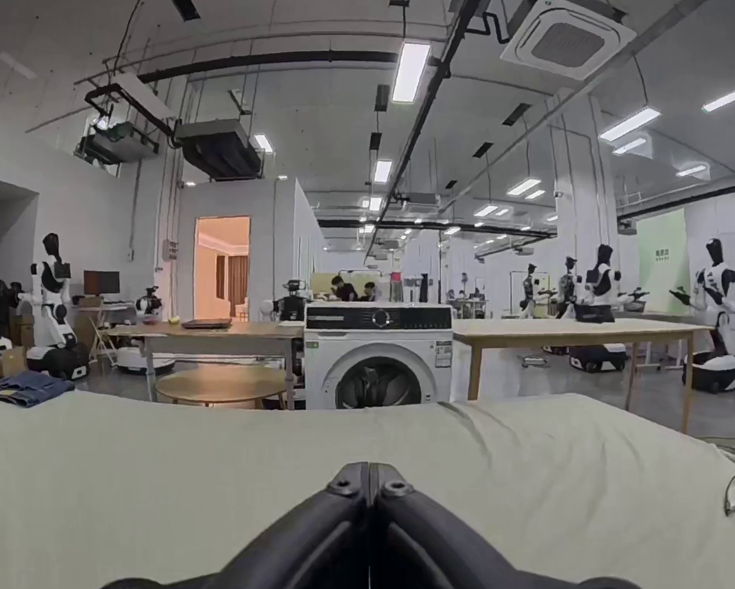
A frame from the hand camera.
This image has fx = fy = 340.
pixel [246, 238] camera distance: 663.1cm
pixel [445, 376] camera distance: 132.8cm
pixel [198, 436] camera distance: 65.9cm
